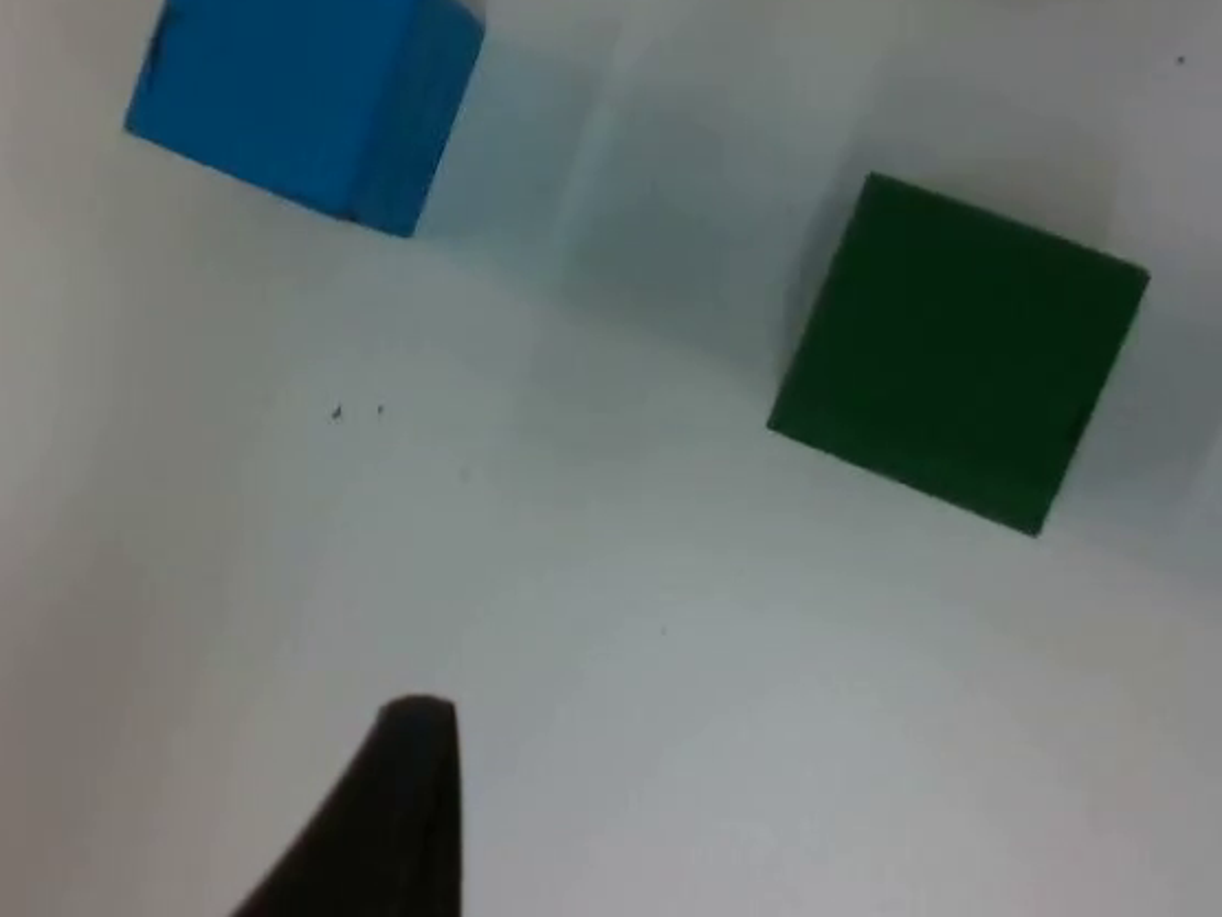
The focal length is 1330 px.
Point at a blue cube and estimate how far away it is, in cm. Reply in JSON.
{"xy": [302, 60], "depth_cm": 25.6}
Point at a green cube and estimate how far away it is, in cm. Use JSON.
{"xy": [961, 350], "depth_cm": 23.3}
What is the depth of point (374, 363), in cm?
30.7
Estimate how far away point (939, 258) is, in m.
0.23
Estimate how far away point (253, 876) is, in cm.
31.8
